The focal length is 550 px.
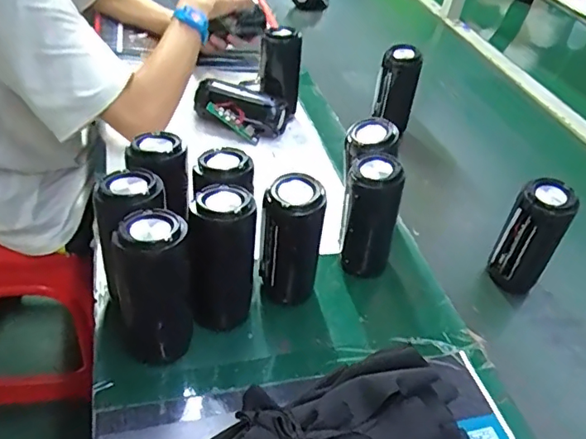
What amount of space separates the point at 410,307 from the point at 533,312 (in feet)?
0.520

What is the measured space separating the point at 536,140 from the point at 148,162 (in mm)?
705

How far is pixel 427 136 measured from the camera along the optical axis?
0.881 metres

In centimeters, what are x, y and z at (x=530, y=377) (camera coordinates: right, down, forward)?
(25.2, 16.8, 57.9)

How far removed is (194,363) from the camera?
0.525 m

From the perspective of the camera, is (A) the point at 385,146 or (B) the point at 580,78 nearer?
(A) the point at 385,146

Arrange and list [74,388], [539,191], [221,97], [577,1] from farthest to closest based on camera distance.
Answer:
[577,1], [74,388], [221,97], [539,191]

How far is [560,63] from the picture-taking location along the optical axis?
1578mm

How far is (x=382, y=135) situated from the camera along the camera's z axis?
630mm

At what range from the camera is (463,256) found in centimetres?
88.4

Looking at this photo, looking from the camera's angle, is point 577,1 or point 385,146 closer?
point 385,146

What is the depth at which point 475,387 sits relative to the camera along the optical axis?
21.68 inches

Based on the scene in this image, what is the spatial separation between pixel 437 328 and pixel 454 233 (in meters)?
0.302

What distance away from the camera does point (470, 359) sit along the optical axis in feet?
1.890

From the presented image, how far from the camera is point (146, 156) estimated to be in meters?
0.527

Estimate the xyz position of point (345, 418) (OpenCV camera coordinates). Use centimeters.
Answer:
(3.8, 14.6, 39.9)

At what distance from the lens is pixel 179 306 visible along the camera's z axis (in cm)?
51.0

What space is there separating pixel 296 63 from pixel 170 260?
0.450m

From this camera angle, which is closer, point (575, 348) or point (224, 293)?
point (224, 293)

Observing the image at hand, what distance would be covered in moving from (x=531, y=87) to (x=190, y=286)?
0.895 m

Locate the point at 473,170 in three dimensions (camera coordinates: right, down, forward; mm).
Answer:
(284, -77, 861)

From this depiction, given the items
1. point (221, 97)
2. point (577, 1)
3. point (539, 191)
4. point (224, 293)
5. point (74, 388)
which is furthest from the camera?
point (577, 1)

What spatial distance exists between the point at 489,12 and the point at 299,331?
5.810 ft
